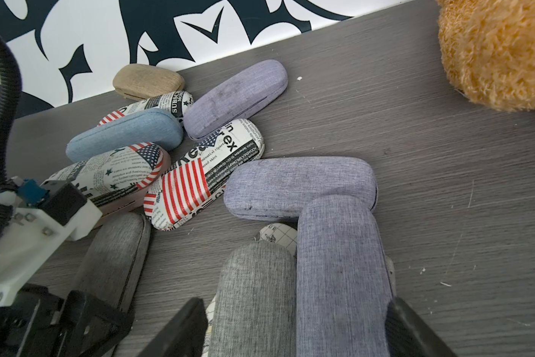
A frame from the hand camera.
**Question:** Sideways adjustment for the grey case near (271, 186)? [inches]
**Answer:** Probably 1.2 in to the left.

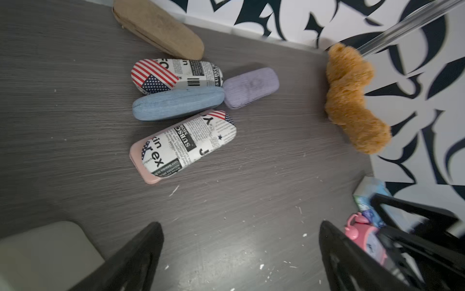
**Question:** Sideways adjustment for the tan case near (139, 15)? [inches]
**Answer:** Probably 6.6 in to the left.

